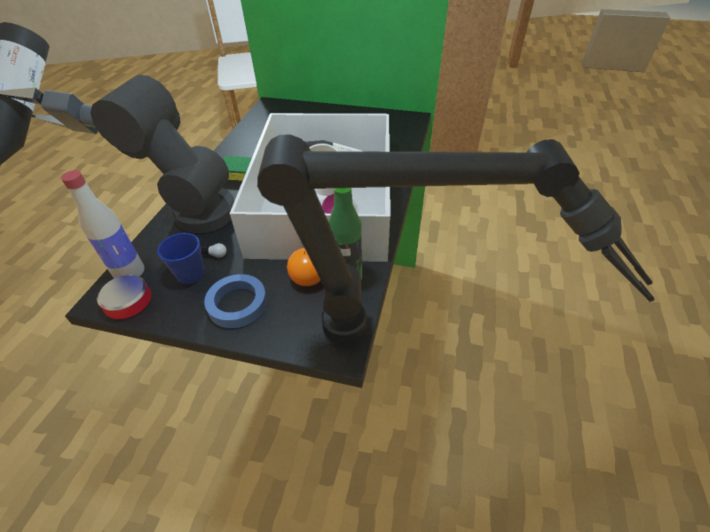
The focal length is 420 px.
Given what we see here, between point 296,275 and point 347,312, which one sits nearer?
point 347,312

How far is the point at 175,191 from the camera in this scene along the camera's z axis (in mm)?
856

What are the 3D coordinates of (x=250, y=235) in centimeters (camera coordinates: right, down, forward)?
(-20.5, -6.0, 81.8)

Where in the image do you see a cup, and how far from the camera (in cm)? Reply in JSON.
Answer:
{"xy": [181, 248], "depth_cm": 82.6}

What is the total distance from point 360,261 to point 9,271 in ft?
6.11

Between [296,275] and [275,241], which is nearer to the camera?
[296,275]

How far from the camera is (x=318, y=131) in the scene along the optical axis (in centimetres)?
108.0

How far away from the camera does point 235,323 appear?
736mm

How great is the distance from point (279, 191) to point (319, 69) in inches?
37.40

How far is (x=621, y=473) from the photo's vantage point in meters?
1.22

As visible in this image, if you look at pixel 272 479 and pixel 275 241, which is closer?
pixel 275 241

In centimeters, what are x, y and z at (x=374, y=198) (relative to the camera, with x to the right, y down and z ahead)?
(4.6, -16.3, 99.6)

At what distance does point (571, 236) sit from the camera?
1.92 m

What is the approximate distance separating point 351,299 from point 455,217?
1508 millimetres

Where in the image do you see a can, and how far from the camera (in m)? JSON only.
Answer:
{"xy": [124, 297], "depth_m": 0.754}

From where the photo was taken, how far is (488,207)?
2.08 metres

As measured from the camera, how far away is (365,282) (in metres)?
0.81

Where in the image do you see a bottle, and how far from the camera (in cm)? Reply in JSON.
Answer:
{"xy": [103, 229], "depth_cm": 73.4}

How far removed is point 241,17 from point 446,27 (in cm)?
108.6

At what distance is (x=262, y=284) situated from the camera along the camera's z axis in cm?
78.5
